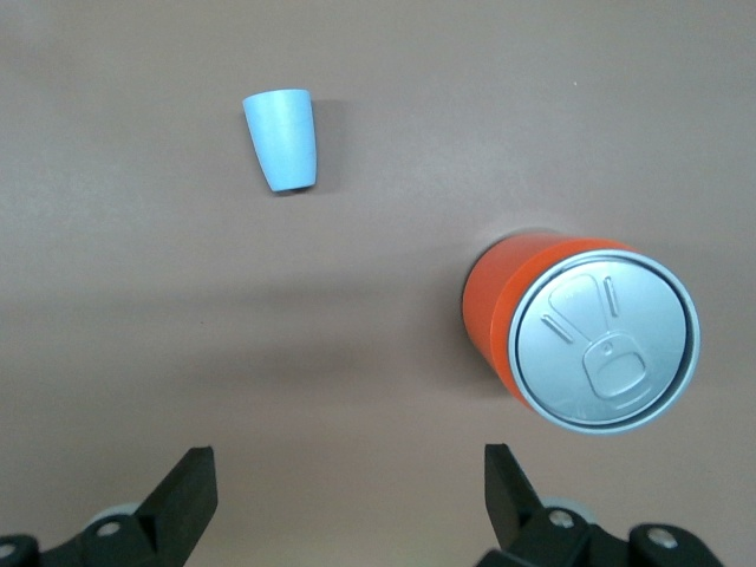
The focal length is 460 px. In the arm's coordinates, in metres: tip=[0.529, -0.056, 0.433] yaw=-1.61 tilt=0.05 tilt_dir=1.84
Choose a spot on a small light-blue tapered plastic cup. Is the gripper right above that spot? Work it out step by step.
Small light-blue tapered plastic cup: pixel (279, 115)
Going straight down, the gripper lands at: (386, 286)
Offset right in the picture ~ -0.115 m
Offset up in the picture ~ 0.203 m
Picture right, in the arm's axes = (cos(yaw), sin(yaw)) = (cos(-1.61), sin(-1.61)) = (-0.039, -0.999)
Picture up, in the arm's axes = (-sin(yaw), cos(yaw)) = (0.999, -0.039)
Move = offset right * picture right + offset up * picture up = -0.115 * (-0.039, -0.999) + 0.203 * (0.999, -0.039) = (0.207, 0.107) m
Goal = tip + move = (0.529, -0.056) + (0.207, 0.107) = (0.736, 0.051) m
Distance to move = sqrt(0.207**2 + 0.107**2) = 0.233 m
Lined up (within 0.02 m)? 0.233 >= 0.02, so no
